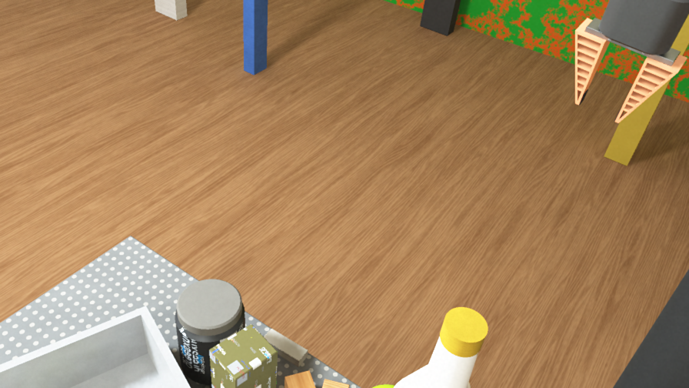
**Distance from camera: which is greater, the jar @ <206, 324> or the block @ <287, 347>? Reply in plain English.**
Probably the block.

**What is the depth value of the spot at pixel <478, 373> in m? No need to be exact. Reply in plain English.**
1.5m or so.

**Farther one, the spot at pixel <646, 221> or the spot at pixel <679, 59>? Reply in plain English.**
The spot at pixel <646, 221> is the farther one.

**How far does the spot at pixel <59, 381> lie from the point of view of this shot in m? No need to be exact. Reply in plain English.**
0.7m or so.

**What's the camera's distance to the spot at pixel <17, 213> in m? No need to be exact. Reply in plain English.**
It's about 1.7m away.

**Would you say the spot at pixel <246, 50> lies more than 1.2m from where the camera is?**
yes

